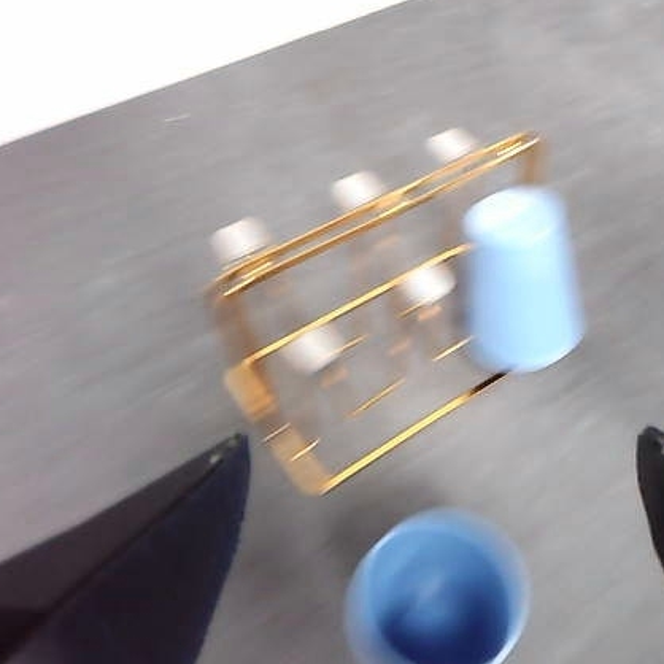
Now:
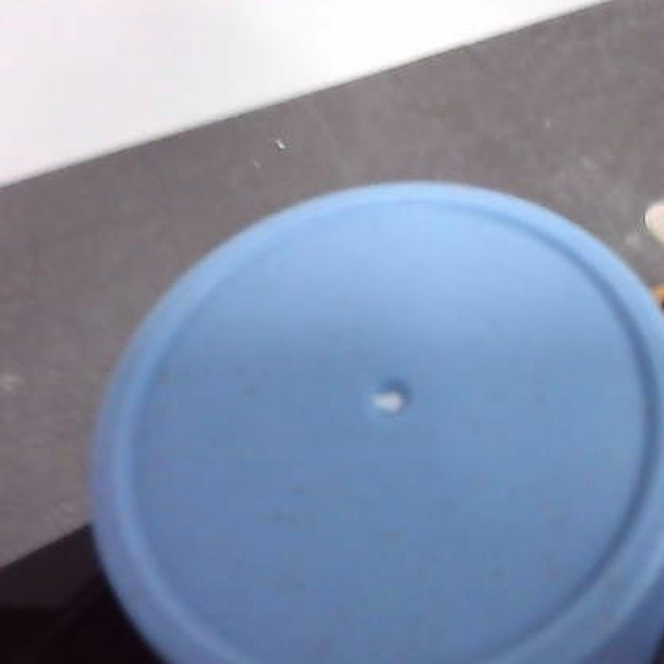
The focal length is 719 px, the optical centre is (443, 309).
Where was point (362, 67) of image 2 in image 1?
[237, 55]
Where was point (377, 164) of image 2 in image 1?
[257, 130]
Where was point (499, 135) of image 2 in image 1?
[349, 103]
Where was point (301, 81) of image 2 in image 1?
[188, 69]
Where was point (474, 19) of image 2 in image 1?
[322, 14]
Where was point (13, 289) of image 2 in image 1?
out of view
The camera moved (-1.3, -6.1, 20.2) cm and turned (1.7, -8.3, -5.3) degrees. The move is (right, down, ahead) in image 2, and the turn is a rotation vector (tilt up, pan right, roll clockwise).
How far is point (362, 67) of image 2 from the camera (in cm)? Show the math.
In image 1: (237, 55)
Lens distortion: small
Corrected for the turn = (237, 55) rotated by (-1.7, 8.3, 5.3) degrees = (369, 73)
Shift in x = 369 - 362 = 7 px, too small to triangulate
Depth by eye ≈ 63.8 cm
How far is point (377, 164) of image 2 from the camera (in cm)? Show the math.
In image 1: (257, 130)
Lens distortion: small
Corrected for the turn = (257, 130) rotated by (-1.7, 8.3, 5.3) degrees = (381, 145)
Shift in y = 145 - 164 = -19 px
Pixels from centre = 145 - 309 = -164 px
Depth = (focal length * move down - pixels from centre * move ahead) / shift = (719 * (-6.1) - (-164) * 20.2) / (-19) = (-4385.9 - (-3312.8)) / (-19) = -1073.1 / (-19) = 56.5 cm
